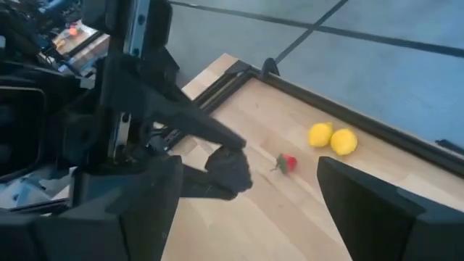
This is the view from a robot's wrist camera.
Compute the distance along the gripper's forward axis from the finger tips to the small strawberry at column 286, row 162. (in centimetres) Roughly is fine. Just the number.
30

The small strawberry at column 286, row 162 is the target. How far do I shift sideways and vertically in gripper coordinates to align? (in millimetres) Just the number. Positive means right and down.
94, 160

